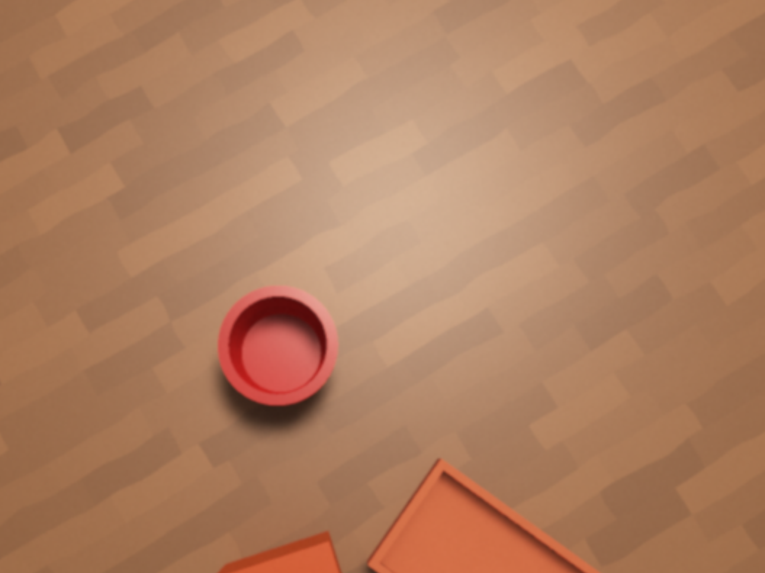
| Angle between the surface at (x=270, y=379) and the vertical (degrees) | 89 |
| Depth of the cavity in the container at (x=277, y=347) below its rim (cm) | 2.7 |
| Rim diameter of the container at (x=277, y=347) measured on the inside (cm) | 4.0 |
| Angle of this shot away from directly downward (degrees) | 12 |
